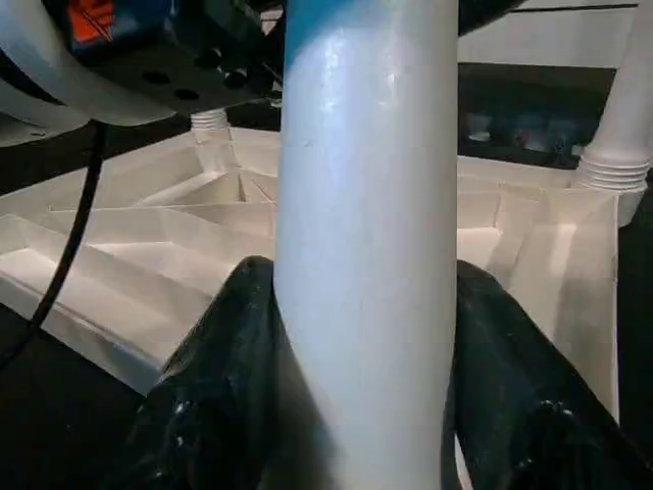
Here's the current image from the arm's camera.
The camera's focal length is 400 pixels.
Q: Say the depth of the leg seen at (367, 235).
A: about 8 cm
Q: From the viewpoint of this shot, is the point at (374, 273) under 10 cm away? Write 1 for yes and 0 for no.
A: 1
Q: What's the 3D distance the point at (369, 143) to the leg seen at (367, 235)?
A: about 2 cm
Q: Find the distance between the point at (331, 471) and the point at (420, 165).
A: about 6 cm
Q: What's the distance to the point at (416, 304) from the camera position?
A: about 8 cm
